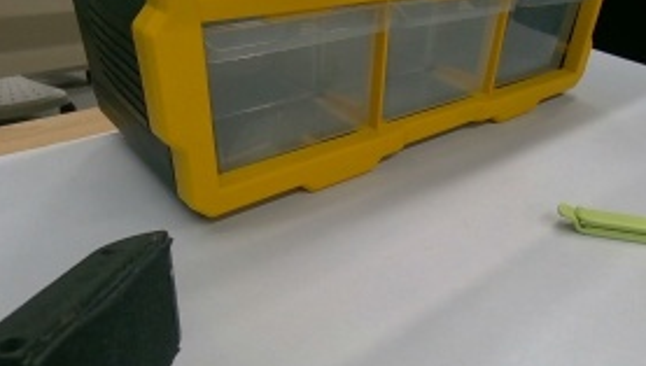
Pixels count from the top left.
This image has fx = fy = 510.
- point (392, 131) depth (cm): 33.7
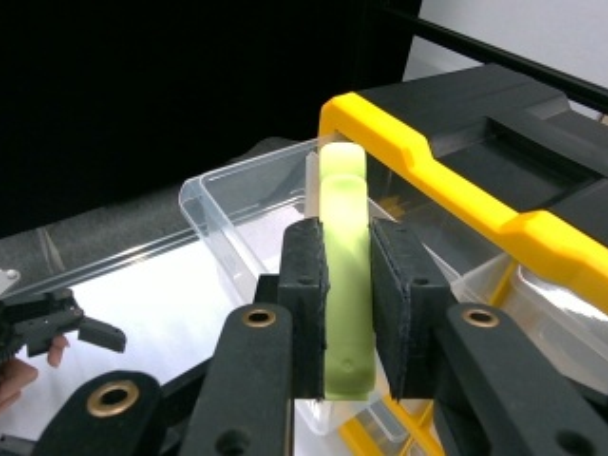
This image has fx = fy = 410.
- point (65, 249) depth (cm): 138.0
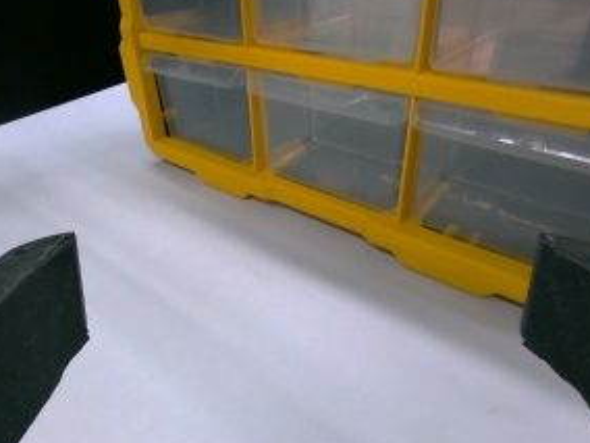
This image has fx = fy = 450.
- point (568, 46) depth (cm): 19.8
